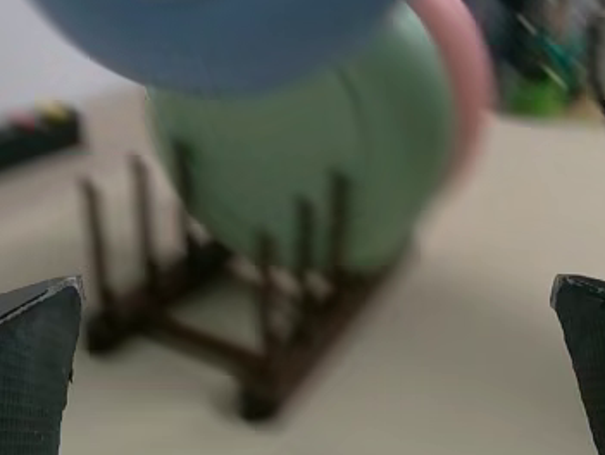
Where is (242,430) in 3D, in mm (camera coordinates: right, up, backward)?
(-28, -94, -313)

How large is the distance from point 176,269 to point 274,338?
0.11m

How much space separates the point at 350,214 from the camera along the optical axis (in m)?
0.37

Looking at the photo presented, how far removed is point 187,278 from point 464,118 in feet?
0.64

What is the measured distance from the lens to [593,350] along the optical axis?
0.09 metres

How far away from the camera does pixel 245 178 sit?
391 mm

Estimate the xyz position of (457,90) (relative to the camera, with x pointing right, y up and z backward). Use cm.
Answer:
(8.8, 7.8, -39.5)

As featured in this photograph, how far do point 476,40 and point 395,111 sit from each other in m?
0.08

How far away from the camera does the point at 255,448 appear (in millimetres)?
303

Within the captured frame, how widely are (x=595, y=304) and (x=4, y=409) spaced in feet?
0.25

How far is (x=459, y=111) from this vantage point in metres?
0.40

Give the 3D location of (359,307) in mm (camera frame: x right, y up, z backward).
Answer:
(34, -48, -409)

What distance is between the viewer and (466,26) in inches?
15.28

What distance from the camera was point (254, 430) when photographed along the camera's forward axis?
314mm

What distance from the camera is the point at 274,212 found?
39.1cm

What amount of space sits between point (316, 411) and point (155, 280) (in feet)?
0.45

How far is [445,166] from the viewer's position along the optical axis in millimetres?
368
